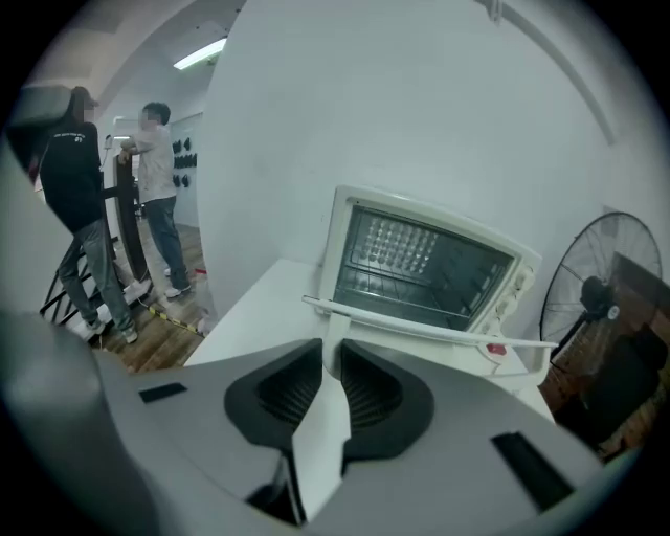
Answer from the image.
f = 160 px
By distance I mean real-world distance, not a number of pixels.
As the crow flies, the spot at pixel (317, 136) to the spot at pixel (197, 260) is 2023mm.
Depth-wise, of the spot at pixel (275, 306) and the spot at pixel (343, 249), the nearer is the spot at pixel (343, 249).
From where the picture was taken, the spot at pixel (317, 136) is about 378mm away.
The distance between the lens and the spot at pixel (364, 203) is 217mm.
